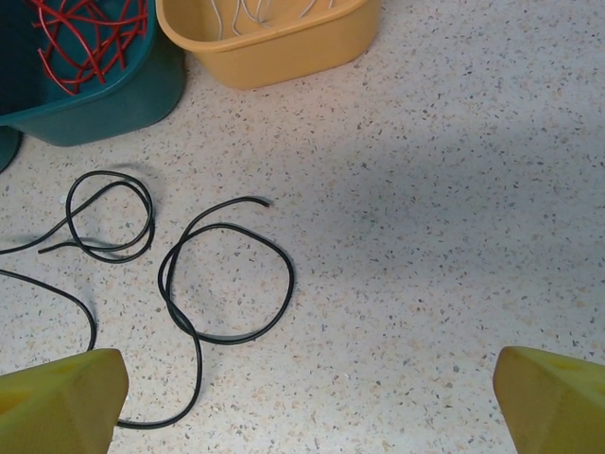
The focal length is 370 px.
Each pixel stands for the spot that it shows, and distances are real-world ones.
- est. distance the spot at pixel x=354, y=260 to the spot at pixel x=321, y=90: 136 millimeters
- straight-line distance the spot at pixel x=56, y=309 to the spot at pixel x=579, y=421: 328 millimeters
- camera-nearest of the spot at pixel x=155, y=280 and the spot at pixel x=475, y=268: the spot at pixel x=475, y=268
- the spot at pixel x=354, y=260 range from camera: 247 millimeters
